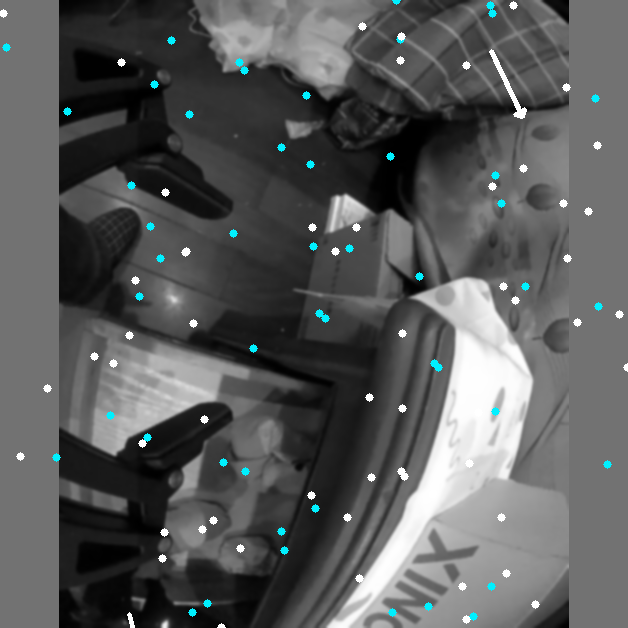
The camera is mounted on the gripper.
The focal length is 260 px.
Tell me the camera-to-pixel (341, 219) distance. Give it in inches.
25.8
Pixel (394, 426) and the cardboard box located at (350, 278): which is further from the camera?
cardboard box located at (350, 278)
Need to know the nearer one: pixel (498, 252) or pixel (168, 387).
pixel (168, 387)
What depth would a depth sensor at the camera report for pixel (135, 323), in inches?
16.5
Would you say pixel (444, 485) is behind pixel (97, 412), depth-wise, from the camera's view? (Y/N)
N
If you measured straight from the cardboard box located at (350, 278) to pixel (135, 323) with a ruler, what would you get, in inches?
17.2
